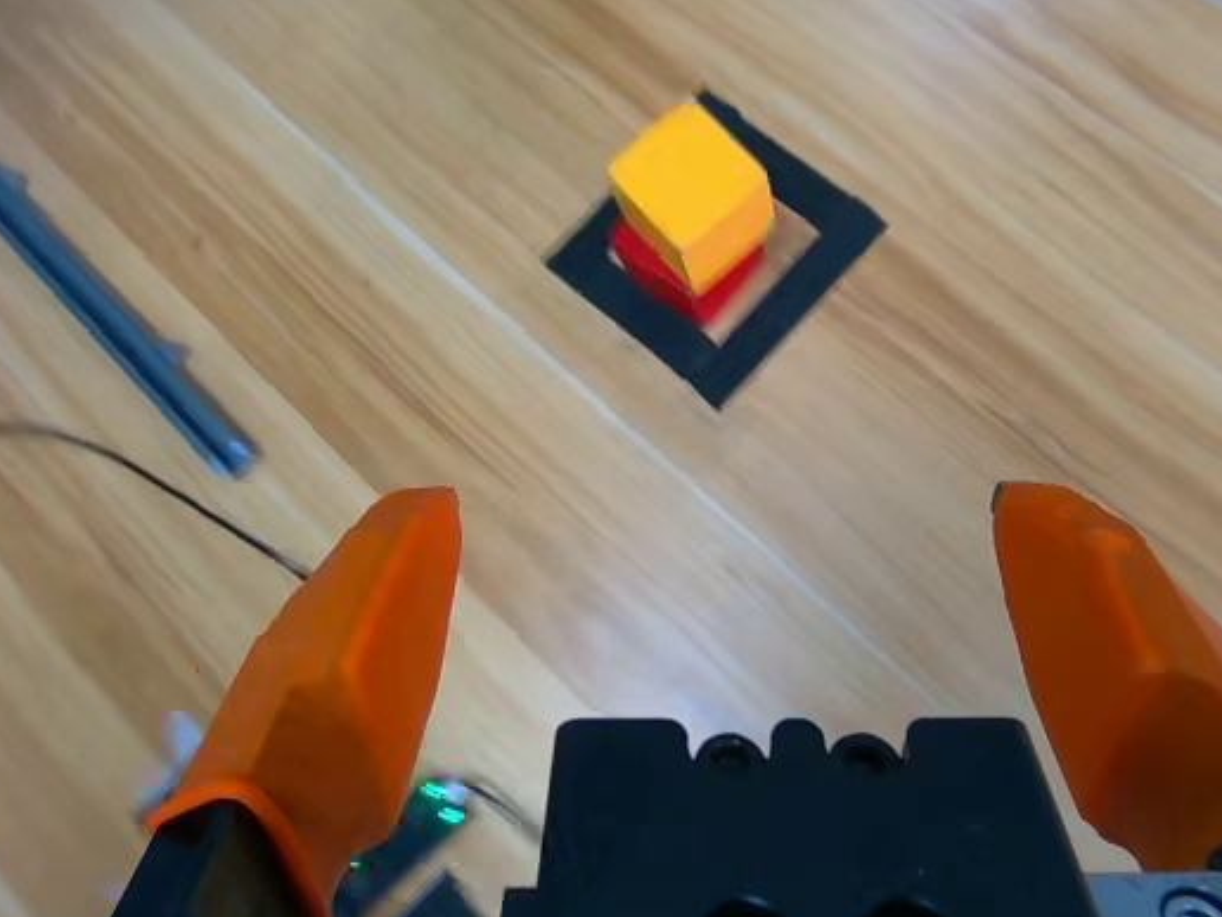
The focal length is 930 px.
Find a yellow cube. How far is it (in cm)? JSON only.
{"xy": [687, 186], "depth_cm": 30.4}
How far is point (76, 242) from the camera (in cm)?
43.4
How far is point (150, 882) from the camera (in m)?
0.08
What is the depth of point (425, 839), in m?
0.35
